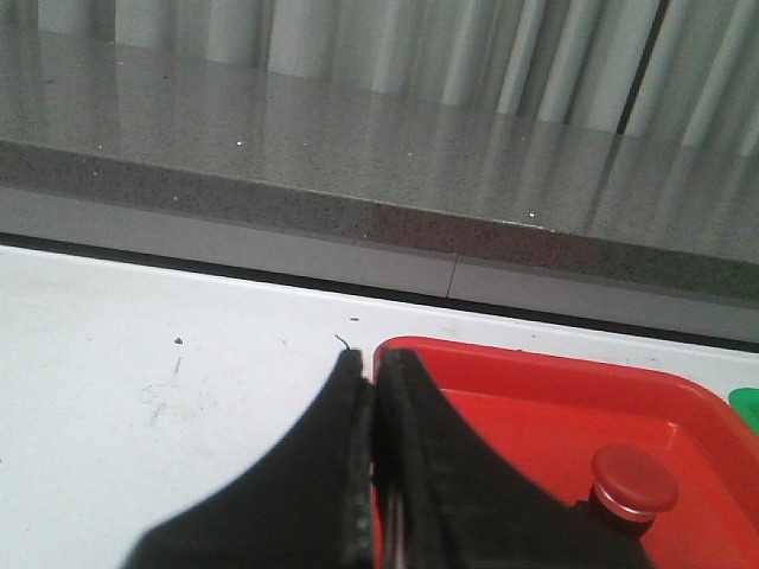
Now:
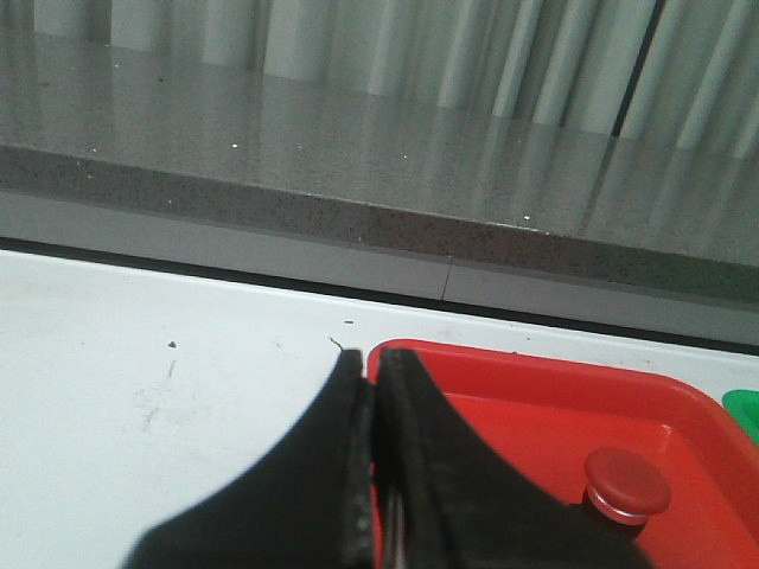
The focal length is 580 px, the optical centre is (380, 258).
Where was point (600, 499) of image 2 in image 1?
[607, 496]
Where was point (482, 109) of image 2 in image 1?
[485, 107]
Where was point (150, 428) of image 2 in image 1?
[157, 424]
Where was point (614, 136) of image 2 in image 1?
[619, 134]
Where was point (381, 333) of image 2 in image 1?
[387, 331]
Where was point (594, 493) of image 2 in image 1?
[601, 490]
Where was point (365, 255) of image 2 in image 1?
[371, 252]
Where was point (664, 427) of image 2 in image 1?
[670, 425]
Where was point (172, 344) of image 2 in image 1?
[178, 340]
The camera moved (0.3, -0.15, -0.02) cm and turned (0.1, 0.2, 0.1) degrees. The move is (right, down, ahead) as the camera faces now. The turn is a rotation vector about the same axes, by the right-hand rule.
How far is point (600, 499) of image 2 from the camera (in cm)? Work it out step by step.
Same point in image 1: (607, 496)
Lens distortion: small
Without the rotation = (607, 496) rotated by (-0.1, -0.2, -0.1) degrees = (605, 496)
Parallax in x = 605 - 600 = 5 px, too small to triangulate
Depth by eye: about 26.5 cm
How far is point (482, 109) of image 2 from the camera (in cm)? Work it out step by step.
Same point in image 1: (485, 107)
Lens distortion: small
Without the rotation = (485, 107) rotated by (-0.1, -0.2, -0.1) degrees = (483, 108)
Parallax in x = 483 - 482 = 1 px, too small to triangulate
Depth by eye: about 118.4 cm
